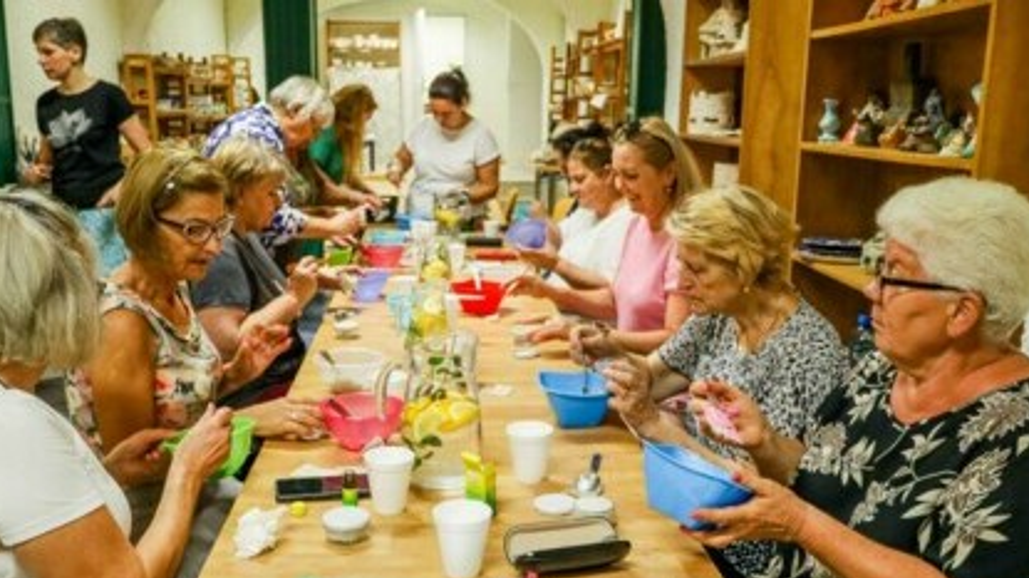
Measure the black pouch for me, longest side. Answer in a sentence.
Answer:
I'd guess 0.5 feet.
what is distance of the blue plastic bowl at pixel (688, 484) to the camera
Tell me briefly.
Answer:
Approximately 5.9 feet.
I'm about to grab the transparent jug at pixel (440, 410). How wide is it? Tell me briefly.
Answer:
Best guess: 0.5 feet.
